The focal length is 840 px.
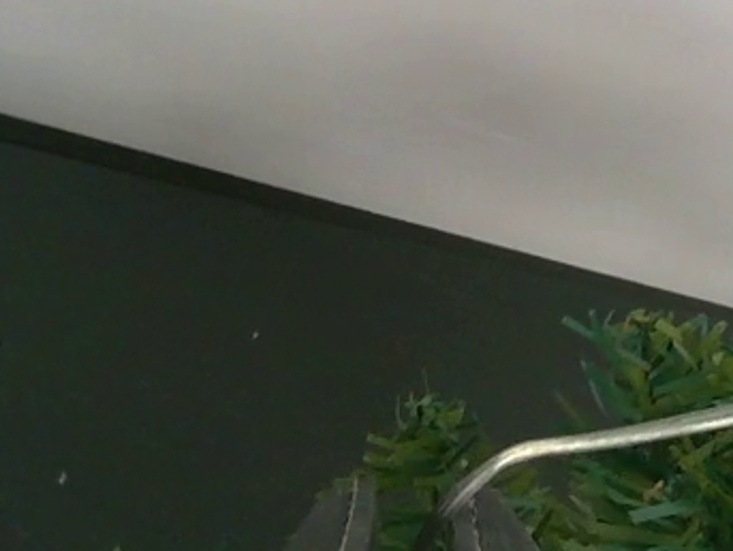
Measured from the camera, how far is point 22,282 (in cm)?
42.7

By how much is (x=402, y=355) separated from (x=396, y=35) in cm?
19.1

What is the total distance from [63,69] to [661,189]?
41.6 centimetres

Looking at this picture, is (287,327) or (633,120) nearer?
(287,327)

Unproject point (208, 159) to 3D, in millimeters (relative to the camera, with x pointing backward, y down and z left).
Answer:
(-551, -77, 103)

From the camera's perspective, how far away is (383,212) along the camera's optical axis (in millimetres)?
608

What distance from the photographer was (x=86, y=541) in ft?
1.218

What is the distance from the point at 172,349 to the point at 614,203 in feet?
1.146

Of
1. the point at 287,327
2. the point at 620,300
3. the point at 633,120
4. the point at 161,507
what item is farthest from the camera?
the point at 620,300

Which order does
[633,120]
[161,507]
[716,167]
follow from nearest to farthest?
[161,507], [633,120], [716,167]

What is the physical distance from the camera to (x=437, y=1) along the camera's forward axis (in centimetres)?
46.2

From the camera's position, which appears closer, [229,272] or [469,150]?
[229,272]

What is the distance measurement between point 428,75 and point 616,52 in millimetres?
116

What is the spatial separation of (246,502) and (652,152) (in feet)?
1.190

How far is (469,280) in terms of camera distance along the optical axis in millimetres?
582

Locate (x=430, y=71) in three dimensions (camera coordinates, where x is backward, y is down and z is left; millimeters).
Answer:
(-503, -124, -39)

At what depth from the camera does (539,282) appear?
0.617 meters

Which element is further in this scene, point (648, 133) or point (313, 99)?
point (648, 133)

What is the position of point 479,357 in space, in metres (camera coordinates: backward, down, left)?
(-0.544, 0.053, -0.074)

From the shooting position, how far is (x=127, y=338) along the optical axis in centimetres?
43.6

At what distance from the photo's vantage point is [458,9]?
18.40 inches

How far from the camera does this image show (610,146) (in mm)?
569

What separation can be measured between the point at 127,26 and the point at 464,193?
256mm
